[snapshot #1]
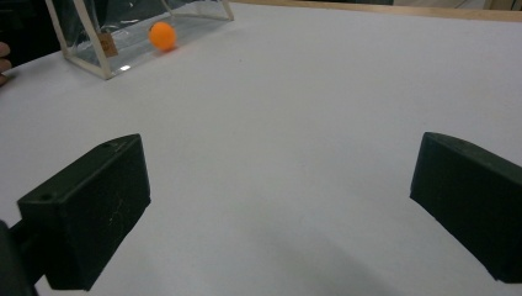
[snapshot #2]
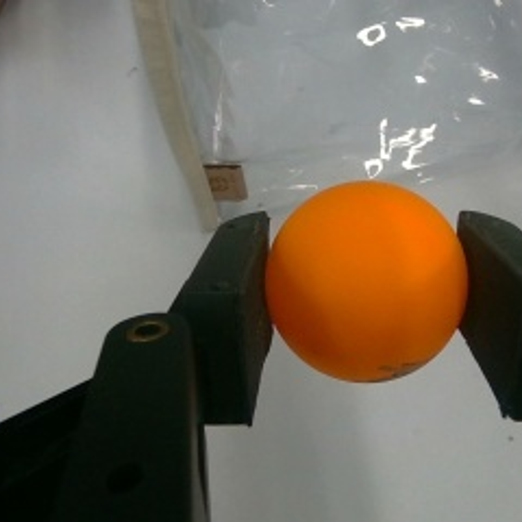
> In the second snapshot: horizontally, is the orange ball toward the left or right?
right
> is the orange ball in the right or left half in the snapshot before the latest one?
left
